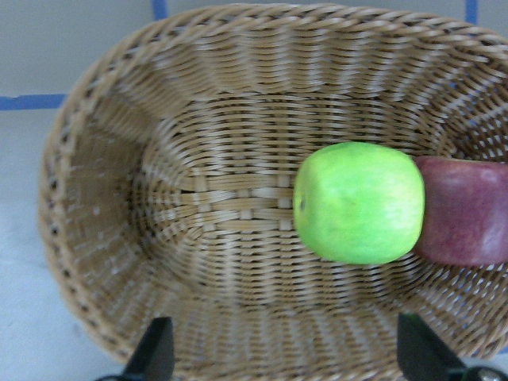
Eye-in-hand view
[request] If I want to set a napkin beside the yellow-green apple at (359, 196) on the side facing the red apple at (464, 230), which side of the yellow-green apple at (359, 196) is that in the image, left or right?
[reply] right
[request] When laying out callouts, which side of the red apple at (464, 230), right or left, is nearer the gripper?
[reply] left
